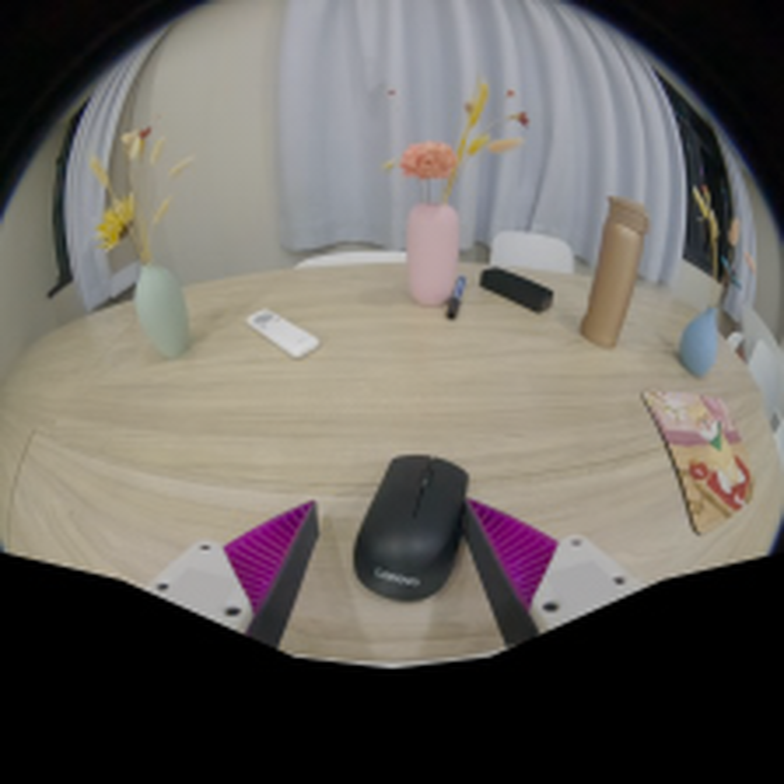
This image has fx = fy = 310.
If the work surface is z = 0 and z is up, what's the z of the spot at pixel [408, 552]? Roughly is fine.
~4 cm
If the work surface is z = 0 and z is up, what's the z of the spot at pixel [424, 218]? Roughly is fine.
~13 cm
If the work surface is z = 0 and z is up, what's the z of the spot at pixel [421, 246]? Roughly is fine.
~9 cm
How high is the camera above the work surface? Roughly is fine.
~19 cm
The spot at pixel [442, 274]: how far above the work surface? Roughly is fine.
~5 cm
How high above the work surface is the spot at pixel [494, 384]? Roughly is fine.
~0 cm
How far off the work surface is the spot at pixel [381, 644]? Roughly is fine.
~0 cm
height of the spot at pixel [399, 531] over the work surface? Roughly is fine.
~5 cm
